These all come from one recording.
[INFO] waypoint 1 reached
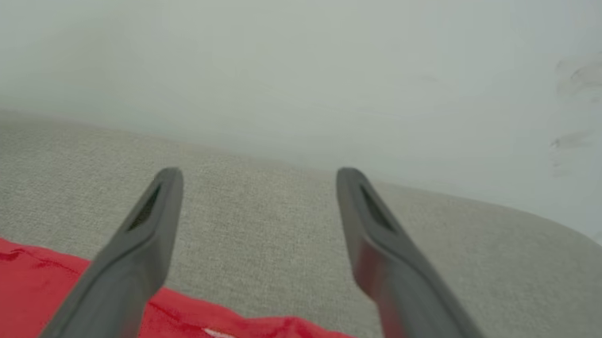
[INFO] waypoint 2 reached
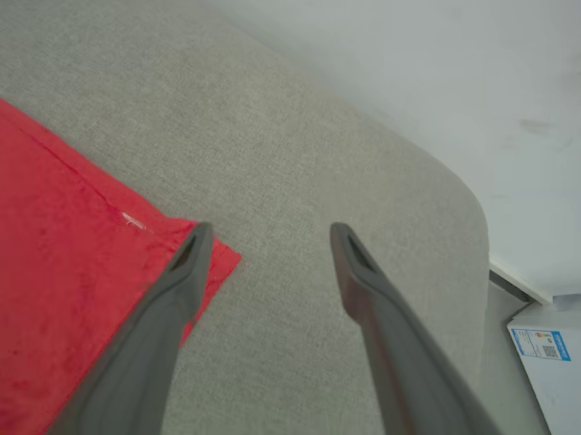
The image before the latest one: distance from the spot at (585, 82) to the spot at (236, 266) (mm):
500
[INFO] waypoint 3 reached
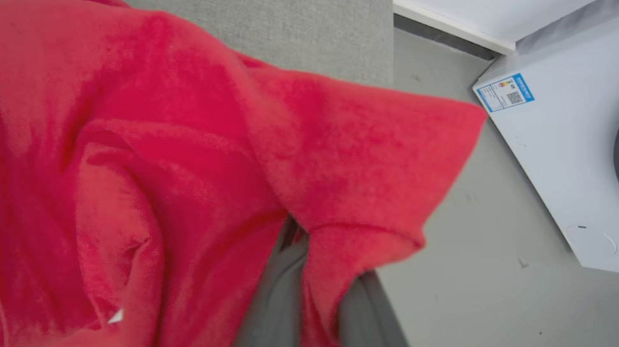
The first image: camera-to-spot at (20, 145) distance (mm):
349
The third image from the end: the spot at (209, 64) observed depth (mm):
558
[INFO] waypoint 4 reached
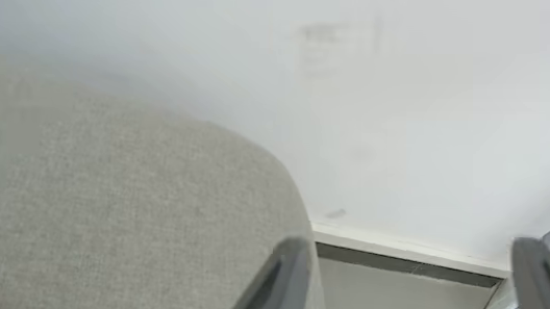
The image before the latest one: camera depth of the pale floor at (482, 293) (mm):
775
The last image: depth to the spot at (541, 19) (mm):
507
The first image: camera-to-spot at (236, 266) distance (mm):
268
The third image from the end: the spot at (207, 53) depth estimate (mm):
283
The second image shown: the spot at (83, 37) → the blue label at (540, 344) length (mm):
1041
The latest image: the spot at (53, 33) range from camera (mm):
549
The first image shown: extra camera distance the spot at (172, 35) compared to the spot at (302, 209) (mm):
201
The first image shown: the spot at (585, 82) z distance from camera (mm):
515
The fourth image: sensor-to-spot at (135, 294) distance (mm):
283
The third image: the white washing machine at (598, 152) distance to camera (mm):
692
